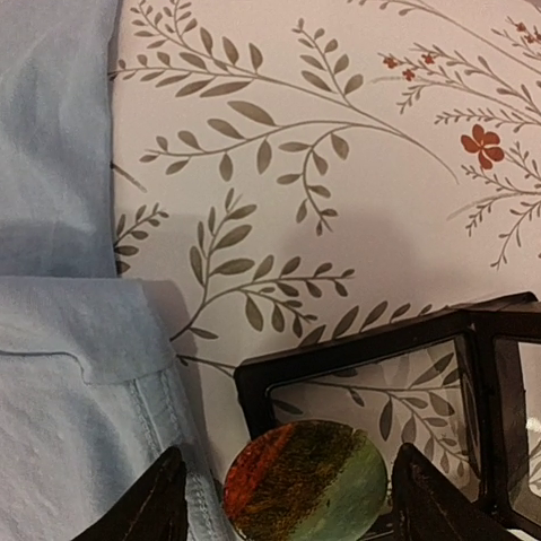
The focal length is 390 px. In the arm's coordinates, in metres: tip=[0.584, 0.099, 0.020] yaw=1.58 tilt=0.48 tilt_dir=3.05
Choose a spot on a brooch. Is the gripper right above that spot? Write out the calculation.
Brooch: at (305, 482)
Going straight down, the gripper lands at: (289, 464)
Error right in the picture ≈ 0.003 m
Error up in the picture ≈ -0.002 m
Picture right, in the arm's axes = (cos(yaw), sin(yaw)) = (cos(1.58), sin(1.58)) = (-0.009, 1.000)
Picture up, in the arm's axes = (-sin(yaw), cos(yaw)) = (-1.000, -0.009)
Move = error right × picture right + error up × picture up = 0.003 × (-0.009, 1.000) + (-0.002) × (-1.000, -0.009) = (0.002, 0.003) m
Goal = tip + move = (0.584, 0.099) + (0.002, 0.003) = (0.586, 0.102) m
Distance to move = √(0.002² + 0.003²) = 0.004 m
Lined up (within 0.02 m)? 0.004 < 0.02, so yes
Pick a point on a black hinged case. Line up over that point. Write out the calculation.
Black hinged case: at (356, 338)
Going straight down, the gripper lands at: (289, 464)
Error right in the picture ≈ 0.018 m
Error up in the picture ≈ 0.034 m
Picture right, in the arm's axes = (cos(yaw), sin(yaw)) = (cos(1.58), sin(1.58)) = (-0.009, 1.000)
Picture up, in the arm's axes = (-sin(yaw), cos(yaw)) = (-1.000, -0.009)
Move = error right × picture right + error up × picture up = 0.018 × (-0.009, 1.000) + 0.034 × (-1.000, -0.009) = (-0.034, 0.018) m
Goal = tip + move = (0.584, 0.099) + (-0.034, 0.018) = (0.550, 0.117) m
Distance to move = √((-0.034)² + 0.018²) = 0.038 m
Lined up before moving (within 0.02 m)? 0.038 ≥ 0.02, so no
